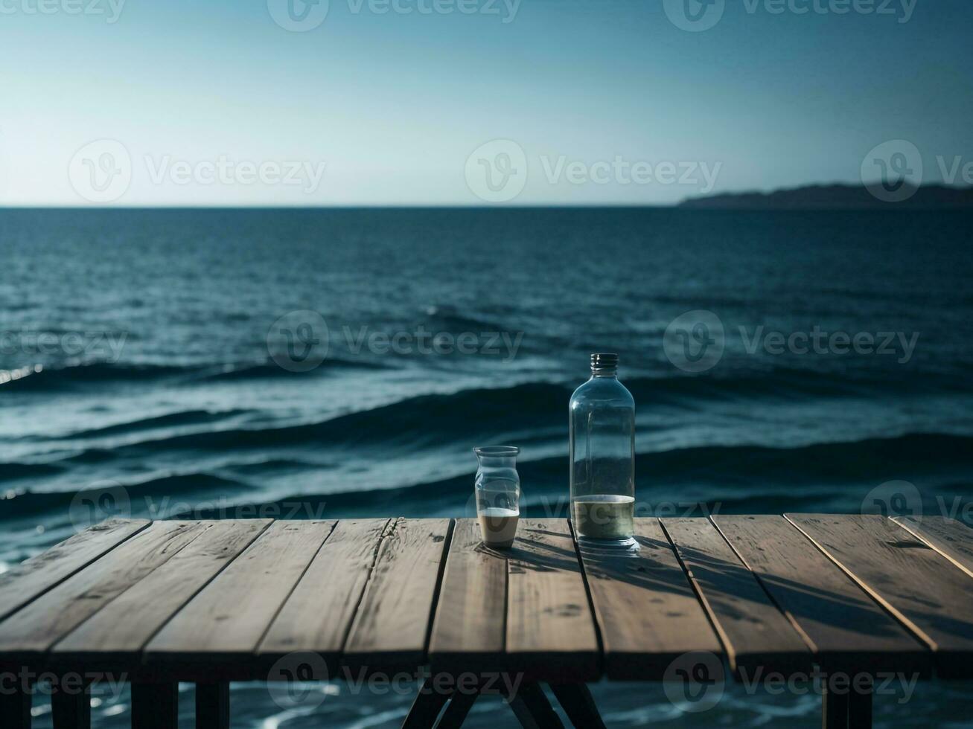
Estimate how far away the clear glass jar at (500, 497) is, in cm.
243.9
